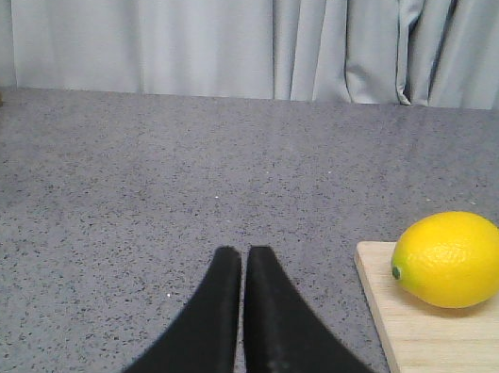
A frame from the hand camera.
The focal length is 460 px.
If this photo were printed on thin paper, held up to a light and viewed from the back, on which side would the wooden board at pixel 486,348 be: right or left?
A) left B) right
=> A
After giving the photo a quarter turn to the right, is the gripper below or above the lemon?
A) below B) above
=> B
